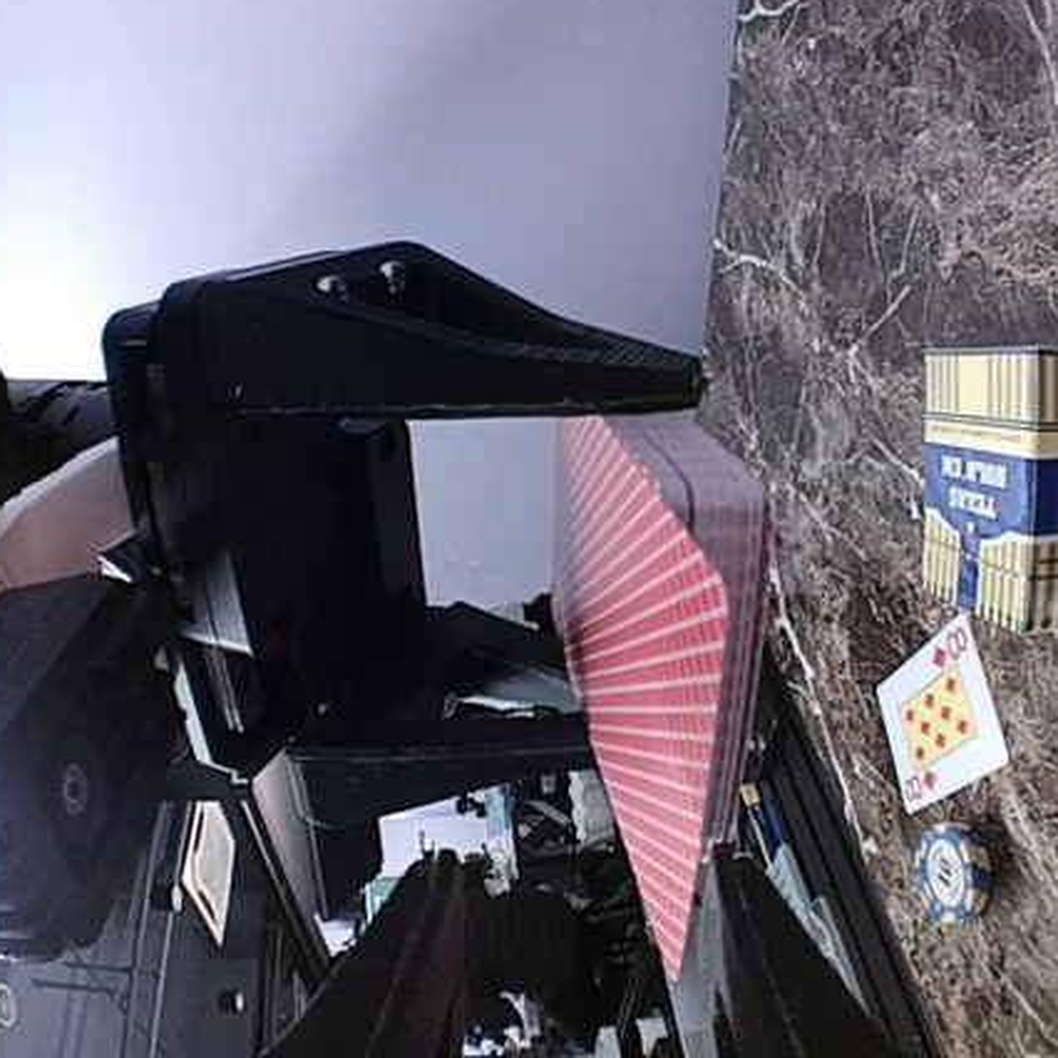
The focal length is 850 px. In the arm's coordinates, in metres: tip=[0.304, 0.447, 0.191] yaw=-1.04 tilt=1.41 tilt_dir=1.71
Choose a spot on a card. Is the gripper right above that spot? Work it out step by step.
Card: at (937, 709)
Spot straight below the gripper: (583, 895)
Gap right in the image ≈ -0.197 m (measured in the arm's xy plane; from this camera angle, the point appears right of the landing spot)
Gap up in the image ≈ -0.065 m (measured in the arm's xy plane; from this camera angle, the point appears above the landing spot)
Image right, in the arm's axes = (cos(yaw), sin(yaw)) = (cos(-1.04), sin(-1.04)) = (0.506, -0.862)
Image up, in the arm's axes = (-sin(yaw), cos(yaw)) = (0.862, 0.506)
Move = gap right * image right + gap up * image up = -0.197 * (0.506, -0.862) + (-0.065) * (0.862, 0.506) = (-0.156, 0.137) m
Target = tip + move = (0.304, 0.447) + (-0.156, 0.137) = (0.148, 0.584) m
Length of the move = sqrt((-0.156)^2 + 0.137^2) = 0.208 m
Lined up (within 0.02 m)? 0.208 >= 0.02, so no
